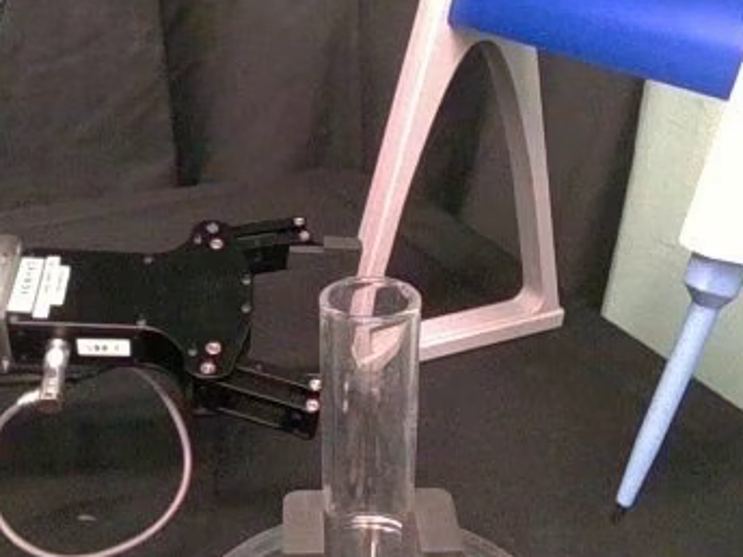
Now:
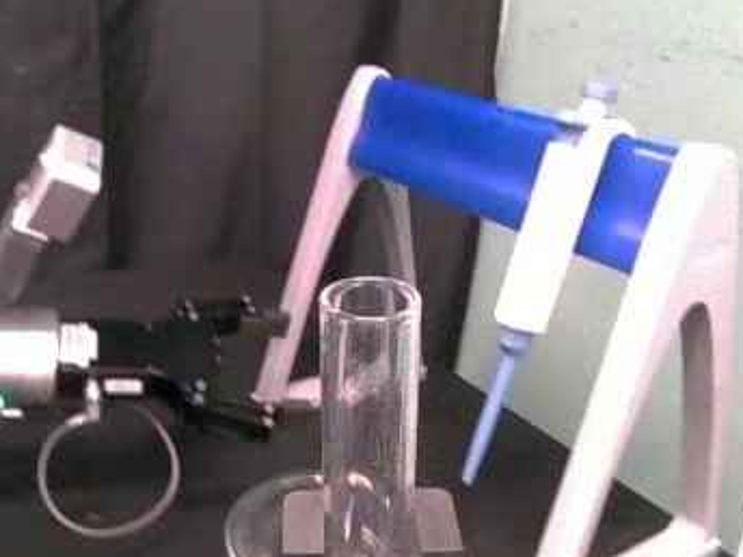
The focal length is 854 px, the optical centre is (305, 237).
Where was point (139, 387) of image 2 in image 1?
[126, 349]
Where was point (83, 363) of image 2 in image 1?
[42, 315]
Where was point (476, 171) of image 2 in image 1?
[652, 7]
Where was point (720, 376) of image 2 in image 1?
out of view
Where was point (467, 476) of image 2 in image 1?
[626, 489]
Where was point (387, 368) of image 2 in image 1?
moved
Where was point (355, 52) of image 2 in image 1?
out of view
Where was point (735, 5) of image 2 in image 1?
out of view
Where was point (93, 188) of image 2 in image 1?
out of view
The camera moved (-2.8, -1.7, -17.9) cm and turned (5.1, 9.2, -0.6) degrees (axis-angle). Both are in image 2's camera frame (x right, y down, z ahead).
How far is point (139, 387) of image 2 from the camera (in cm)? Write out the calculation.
Same point in image 1: (126, 349)
Lens distortion: small
Corrected for the turn = (126, 349) rotated by (-5.1, -9.2, 0.6) degrees = (-30, 432)
Disparity in x = -30 − 139 = -169 px
Pixels from centre = -30 − 305 = -335 px
Depth = (focal length × move right − pixels from centre × move ahead) ÷ disparity = (854 × (-2.8) − (-335) × (-17.9)) ÷ (-169) = (-2391.2 − 5996.5) ÷ (-169) = -8387.7 ÷ (-169) = 49.6 cm
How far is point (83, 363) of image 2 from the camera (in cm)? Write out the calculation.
Same point in image 1: (42, 315)
Lens distortion: small
Corrected for the turn = (42, 315) rotated by (-5.1, -9.2, 0.6) degrees = (-123, 397)
Disparity in x = -123 − 83 = -206 px
Pixels from centre = -123 − 305 = -428 px
Depth = (focal length × move right − pixels from centre × move ahead) ÷ disparity = (854 × (-2.8) − (-428) × (-17.9)) ÷ (-206) = (-2391.2 − 7661.2) ÷ (-206) = -10052.4 ÷ (-206) = 48.8 cm
